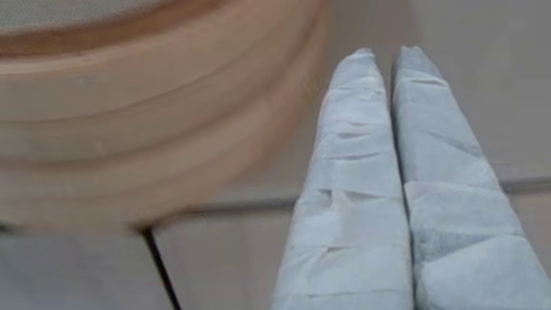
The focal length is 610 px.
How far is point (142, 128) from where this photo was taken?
290 mm

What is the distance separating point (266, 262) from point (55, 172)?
0.556ft

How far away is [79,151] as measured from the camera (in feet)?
0.95

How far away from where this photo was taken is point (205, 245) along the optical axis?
0.41 metres

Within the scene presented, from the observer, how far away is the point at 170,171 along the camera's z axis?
33.0 centimetres

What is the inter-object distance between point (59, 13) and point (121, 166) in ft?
0.30

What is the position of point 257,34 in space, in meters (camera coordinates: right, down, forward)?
(-0.008, -0.057, 0.288)

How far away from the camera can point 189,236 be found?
0.40 m

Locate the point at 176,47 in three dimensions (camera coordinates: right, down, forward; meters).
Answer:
(-0.041, -0.045, 0.258)

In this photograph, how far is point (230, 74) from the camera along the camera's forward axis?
0.964ft

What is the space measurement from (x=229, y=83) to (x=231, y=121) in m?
0.03

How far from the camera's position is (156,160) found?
1.041 ft

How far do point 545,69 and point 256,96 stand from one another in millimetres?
235

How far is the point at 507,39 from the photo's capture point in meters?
0.45

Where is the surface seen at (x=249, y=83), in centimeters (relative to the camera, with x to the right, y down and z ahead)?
(-1.3, -3.6, 31.1)

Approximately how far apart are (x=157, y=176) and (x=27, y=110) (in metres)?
0.09

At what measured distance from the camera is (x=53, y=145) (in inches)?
11.12

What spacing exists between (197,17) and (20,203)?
0.15 m
